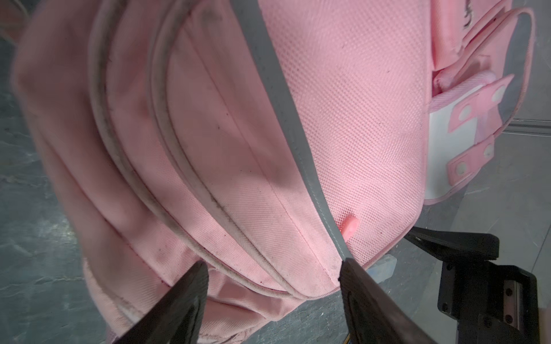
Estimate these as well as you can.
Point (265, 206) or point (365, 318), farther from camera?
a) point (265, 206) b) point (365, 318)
a
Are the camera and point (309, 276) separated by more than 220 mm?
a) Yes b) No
b
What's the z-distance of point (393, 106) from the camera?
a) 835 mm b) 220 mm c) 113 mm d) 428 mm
c
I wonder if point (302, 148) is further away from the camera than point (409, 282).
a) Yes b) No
b
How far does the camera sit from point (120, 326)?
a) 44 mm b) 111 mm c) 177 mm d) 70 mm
b
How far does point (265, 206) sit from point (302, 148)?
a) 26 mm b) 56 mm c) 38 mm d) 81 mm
c
